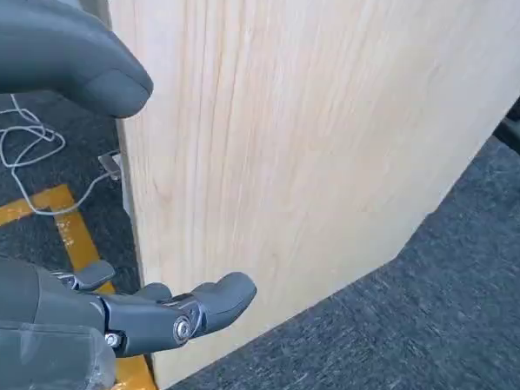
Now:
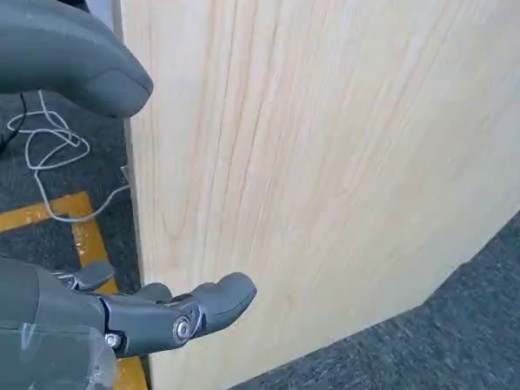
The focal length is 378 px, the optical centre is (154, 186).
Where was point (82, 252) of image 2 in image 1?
[68, 243]
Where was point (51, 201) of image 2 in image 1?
[31, 197]
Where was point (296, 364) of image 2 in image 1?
[286, 325]
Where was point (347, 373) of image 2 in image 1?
[334, 328]
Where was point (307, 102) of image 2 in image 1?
[277, 56]
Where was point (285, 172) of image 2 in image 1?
[262, 127]
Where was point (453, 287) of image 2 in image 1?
[422, 238]
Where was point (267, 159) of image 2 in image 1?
[245, 115]
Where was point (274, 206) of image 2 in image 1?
[254, 162]
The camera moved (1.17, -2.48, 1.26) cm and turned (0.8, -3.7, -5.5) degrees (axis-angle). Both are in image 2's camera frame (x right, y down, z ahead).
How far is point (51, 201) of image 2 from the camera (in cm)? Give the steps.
In image 1: (31, 197)
Lens distortion: small
Corrected for the turn = (31, 197) rotated by (-0.8, 3.7, 5.5) degrees = (57, 192)
Disparity in y = 192 - 201 = -9 px, too small to triangulate
Depth ≈ 94.8 cm
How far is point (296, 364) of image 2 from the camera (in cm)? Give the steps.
In image 1: (286, 325)
Lens distortion: small
Corrected for the turn = (286, 325) rotated by (-0.8, 3.7, 5.5) degrees = (300, 348)
Disparity in y = 348 - 364 = -16 px
Pixels from centre = 348 - 186 = 162 px
Depth = (focal length * move down - pixels from centre * move ahead) / disparity = (378 * (-2.48) - 162 * 1.26) / (-16) = (-937.44 - 204.12) / (-16) = -1141.56 / (-16) = 71.3 cm
